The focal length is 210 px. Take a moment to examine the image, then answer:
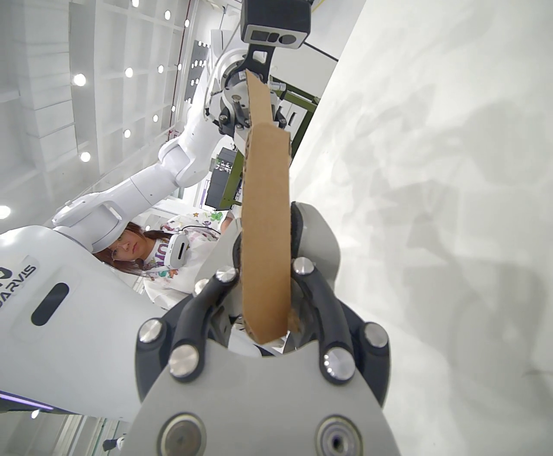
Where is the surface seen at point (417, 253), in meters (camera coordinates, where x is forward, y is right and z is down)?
(0.194, 0.138, 0.038)

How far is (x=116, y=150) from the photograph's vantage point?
4.69m

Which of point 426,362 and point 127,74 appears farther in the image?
point 127,74

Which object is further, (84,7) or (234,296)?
(84,7)

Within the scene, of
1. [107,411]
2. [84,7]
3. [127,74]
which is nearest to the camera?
[107,411]

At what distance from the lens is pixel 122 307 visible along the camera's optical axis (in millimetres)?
370

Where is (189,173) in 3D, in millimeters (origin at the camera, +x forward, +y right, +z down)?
(498, -205, -98)

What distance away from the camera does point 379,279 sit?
0.751 feet

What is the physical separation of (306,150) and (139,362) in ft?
1.89

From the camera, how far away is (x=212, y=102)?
0.939 ft

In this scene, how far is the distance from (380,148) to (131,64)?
5868 millimetres

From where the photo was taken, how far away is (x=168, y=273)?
84.7 centimetres

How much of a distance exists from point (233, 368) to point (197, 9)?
22.271 feet

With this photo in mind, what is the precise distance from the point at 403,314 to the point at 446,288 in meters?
0.05

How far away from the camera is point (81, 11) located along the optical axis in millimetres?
2885

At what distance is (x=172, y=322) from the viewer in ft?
0.24

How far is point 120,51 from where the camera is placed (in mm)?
3786

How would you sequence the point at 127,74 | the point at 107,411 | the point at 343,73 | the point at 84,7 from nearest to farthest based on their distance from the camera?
the point at 107,411
the point at 343,73
the point at 84,7
the point at 127,74

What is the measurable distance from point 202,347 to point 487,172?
0.22m

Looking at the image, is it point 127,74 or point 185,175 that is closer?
point 185,175

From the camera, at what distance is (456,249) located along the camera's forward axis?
16.1 cm

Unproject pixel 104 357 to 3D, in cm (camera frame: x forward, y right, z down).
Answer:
(31.3, -28.2, 23.9)

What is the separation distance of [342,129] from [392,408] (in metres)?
0.42
